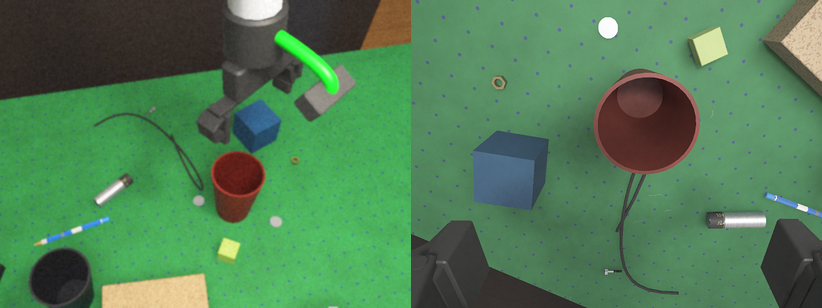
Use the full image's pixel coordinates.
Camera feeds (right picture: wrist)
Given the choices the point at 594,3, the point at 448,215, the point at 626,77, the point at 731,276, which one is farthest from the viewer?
the point at 731,276

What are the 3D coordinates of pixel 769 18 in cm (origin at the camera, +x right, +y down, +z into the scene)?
(15.2, -13.4, 28.5)

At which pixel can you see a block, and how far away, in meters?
[707, 45], 0.272 meters

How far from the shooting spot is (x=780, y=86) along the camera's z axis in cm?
31.1

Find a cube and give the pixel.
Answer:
(509, 170)

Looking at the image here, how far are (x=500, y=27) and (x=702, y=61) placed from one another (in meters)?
0.201

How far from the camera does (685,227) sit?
38.9 cm

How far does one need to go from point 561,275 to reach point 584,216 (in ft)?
0.359

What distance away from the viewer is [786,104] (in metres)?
0.319

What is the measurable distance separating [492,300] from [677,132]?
0.572 metres

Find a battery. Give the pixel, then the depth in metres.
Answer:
(735,219), 0.360 metres

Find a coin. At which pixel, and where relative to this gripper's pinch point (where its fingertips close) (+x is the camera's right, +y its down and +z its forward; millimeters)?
(608, 27), offset (-11, -159, 181)

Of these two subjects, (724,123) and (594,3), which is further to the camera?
(724,123)

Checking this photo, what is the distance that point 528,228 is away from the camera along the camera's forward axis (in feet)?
1.296

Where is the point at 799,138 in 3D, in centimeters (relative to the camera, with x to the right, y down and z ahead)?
(21.4, -1.8, 33.5)

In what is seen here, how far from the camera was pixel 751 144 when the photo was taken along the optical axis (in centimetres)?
33.9

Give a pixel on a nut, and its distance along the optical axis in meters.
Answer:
[496,84], 0.316 meters

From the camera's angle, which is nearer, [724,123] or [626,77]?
[626,77]

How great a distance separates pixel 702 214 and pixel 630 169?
19.0cm

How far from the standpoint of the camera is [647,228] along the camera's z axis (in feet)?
1.284

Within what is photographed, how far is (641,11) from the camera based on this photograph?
11.27 inches

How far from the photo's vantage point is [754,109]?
32.2 centimetres

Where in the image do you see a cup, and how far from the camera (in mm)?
(646, 122), 312 mm
